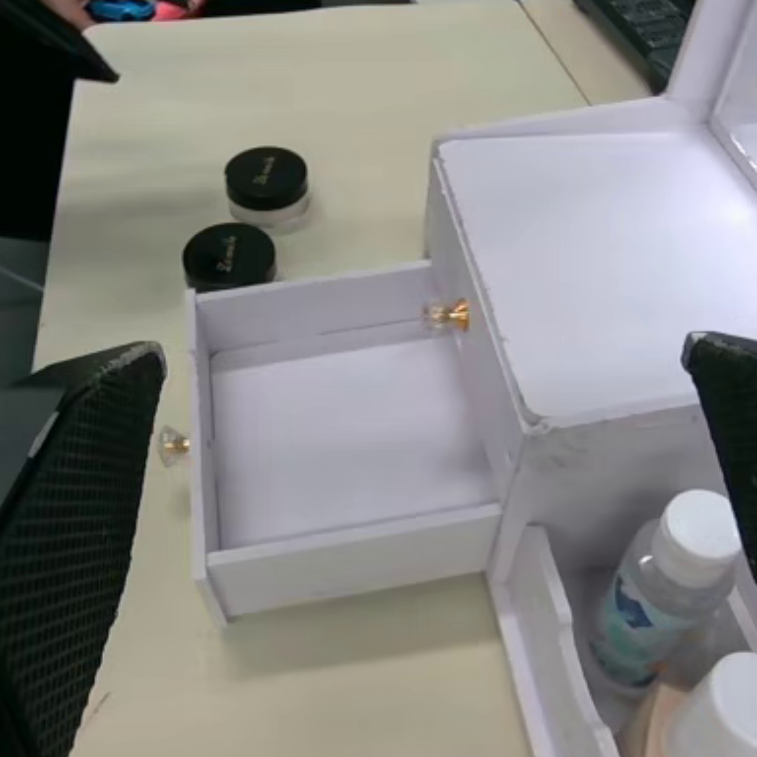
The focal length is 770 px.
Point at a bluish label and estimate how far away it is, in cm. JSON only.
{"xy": [635, 637], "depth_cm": 25.4}
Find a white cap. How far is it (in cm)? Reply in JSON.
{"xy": [696, 545], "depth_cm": 21.9}
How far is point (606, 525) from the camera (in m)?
0.289
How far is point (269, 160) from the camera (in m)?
0.494
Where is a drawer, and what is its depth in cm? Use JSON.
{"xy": [342, 472], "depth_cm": 36.3}
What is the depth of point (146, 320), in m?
0.434
